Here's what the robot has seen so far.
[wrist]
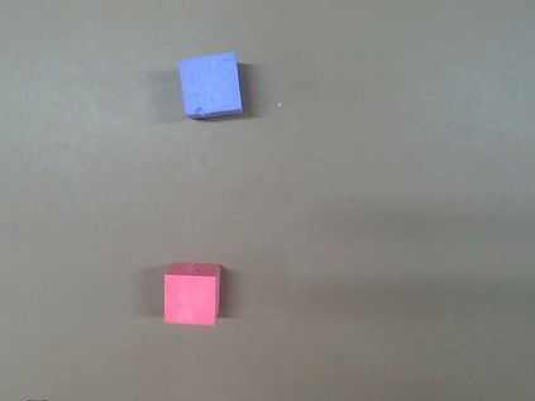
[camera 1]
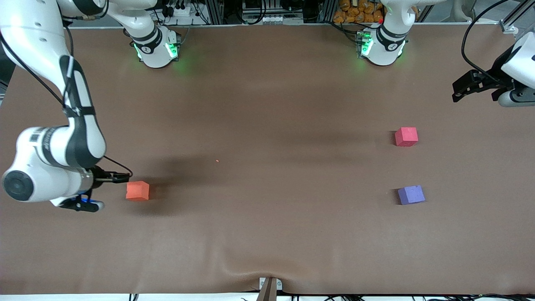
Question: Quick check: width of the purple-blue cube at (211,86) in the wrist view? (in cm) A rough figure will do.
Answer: 6 centimetres

